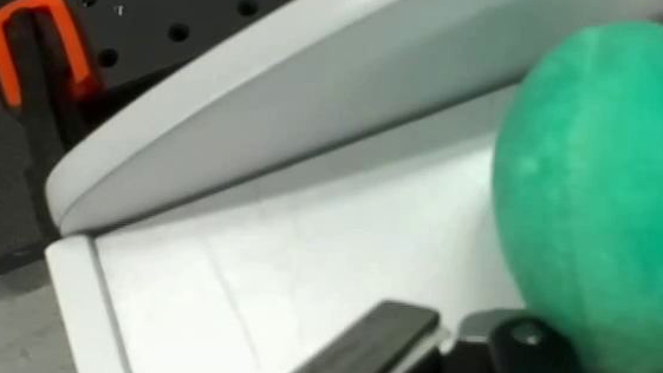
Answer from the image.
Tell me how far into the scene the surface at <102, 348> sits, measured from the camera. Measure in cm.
17.9 cm
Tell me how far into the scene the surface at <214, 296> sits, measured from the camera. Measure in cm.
18.1 cm
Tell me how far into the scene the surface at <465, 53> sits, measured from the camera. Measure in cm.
17.2 cm
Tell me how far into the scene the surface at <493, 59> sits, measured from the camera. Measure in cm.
17.9 cm
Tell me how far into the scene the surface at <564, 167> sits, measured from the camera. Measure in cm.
12.5 cm
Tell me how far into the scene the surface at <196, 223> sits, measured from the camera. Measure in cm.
18.8 cm
